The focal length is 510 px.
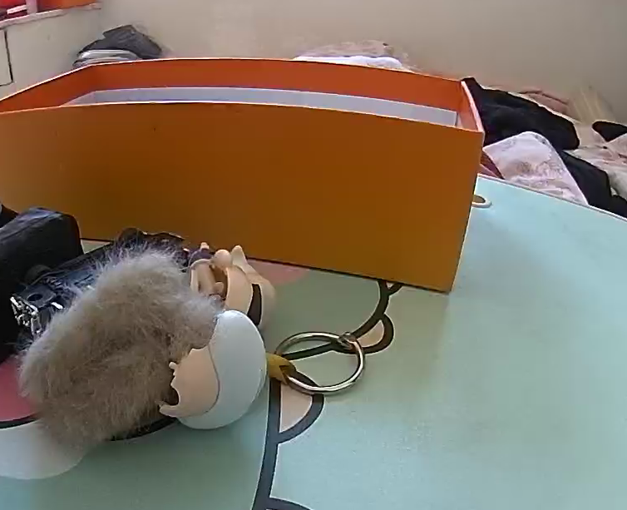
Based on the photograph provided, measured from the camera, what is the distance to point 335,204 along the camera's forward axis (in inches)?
7.86

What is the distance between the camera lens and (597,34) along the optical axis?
107.8 cm

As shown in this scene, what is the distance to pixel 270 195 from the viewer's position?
0.671 ft

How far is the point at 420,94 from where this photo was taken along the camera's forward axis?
288 millimetres

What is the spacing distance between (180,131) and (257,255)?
6.3cm

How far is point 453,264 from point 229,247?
0.09 metres

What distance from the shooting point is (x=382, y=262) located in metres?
0.21

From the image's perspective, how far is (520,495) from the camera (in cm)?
12.5

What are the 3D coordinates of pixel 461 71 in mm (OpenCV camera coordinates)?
(376, -488, 1239)

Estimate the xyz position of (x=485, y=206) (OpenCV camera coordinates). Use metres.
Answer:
(0.099, -0.032, 0.290)

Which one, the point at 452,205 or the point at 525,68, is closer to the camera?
the point at 452,205

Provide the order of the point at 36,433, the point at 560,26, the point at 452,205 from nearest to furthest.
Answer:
the point at 36,433
the point at 452,205
the point at 560,26

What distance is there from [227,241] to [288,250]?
0.03 meters

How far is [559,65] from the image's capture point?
1.15m

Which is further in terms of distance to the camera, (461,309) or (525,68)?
(525,68)

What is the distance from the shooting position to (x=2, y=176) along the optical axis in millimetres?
225

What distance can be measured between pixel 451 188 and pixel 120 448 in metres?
0.14

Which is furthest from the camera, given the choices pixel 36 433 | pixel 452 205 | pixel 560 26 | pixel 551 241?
pixel 560 26

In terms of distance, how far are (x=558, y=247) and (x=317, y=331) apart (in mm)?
152

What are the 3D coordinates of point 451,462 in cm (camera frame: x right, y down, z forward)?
(4.0, 5.7, 13.4)

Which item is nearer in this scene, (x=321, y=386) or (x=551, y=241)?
(x=321, y=386)

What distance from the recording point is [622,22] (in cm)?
104.0

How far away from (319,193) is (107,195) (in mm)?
96
